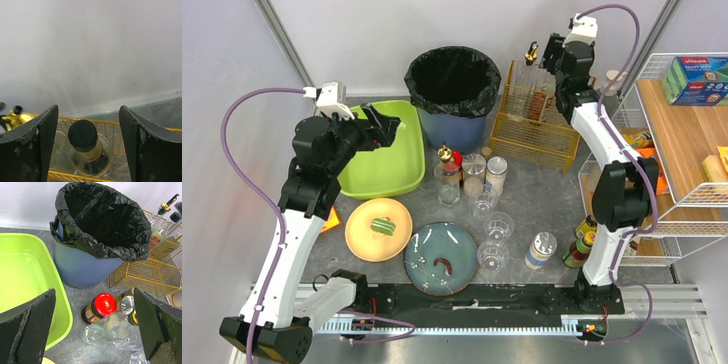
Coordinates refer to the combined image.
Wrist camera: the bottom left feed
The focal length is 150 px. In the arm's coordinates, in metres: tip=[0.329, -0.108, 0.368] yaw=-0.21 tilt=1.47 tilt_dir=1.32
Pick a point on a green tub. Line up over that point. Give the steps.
Green tub: pixel (7, 273)
Where the gripper would land: (54, 340)
Offset right in the image ≈ -0.171 m
Offset up in the image ≈ 0.197 m
Image right, in the arm's axes = (cos(yaw), sin(yaw)) = (cos(-0.21), sin(-0.21)) = (0.978, -0.208)
Image up, in the arm's axes = (-sin(yaw), cos(yaw)) = (0.208, 0.978)
Move = offset right * image right + offset up * image up = -0.171 * (0.978, -0.208) + 0.197 * (0.208, 0.978) = (-0.126, 0.228) m
Target = tip + move = (0.329, -0.108) + (-0.126, 0.228) = (0.203, 0.120) m
Length of the move = sqrt((-0.126)^2 + 0.228^2) = 0.260 m
Already lined up (within 0.02 m)? 0.260 >= 0.02, so no
